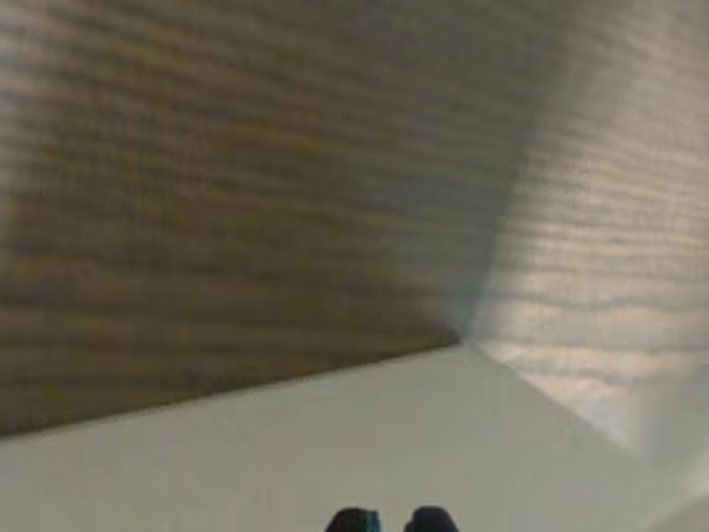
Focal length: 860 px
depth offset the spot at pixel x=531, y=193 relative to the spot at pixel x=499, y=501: 3.7 inches.
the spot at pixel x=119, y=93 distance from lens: 7.2 inches.
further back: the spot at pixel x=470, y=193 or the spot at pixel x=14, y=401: The spot at pixel x=470, y=193.
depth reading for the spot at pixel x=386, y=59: 9.0 inches.
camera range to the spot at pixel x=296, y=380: 10.3 inches.
